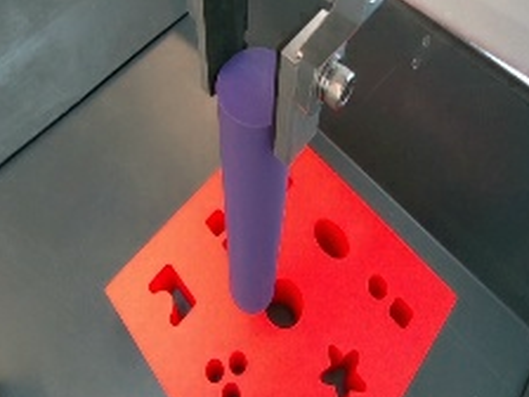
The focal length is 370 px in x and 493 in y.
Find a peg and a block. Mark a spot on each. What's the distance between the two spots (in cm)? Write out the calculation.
Peg: pixel (249, 190), depth ≈ 17.4 cm
Block: pixel (390, 365), depth ≈ 30.6 cm
Difference in the image plane ≈ 16.7 cm
Depth difference = 30.6 - 17.4 = 13.2 cm
Straight-line distance = √(difference in the image plane² + depth difference²) = √(16.7² + 13.2²) = 21.3 cm
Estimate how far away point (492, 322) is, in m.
0.37
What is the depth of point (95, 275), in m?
0.39
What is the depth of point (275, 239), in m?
0.21
